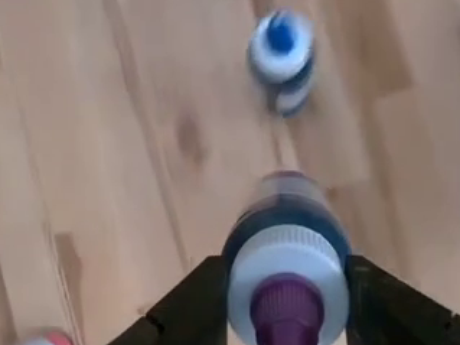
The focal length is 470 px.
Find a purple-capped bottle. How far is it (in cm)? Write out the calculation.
Position in the image: (286, 249)
Endpoints: (230, 277), (343, 277)
Size in pixels = 343 - 230 = 113 px
Actual size: about 2.3 cm
Depth = focal length * actual size / size in pixels = 470 * 2.3 / 113 = 9.6 cm
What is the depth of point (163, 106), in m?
0.320
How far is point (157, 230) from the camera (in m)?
0.318
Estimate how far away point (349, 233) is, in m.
0.305
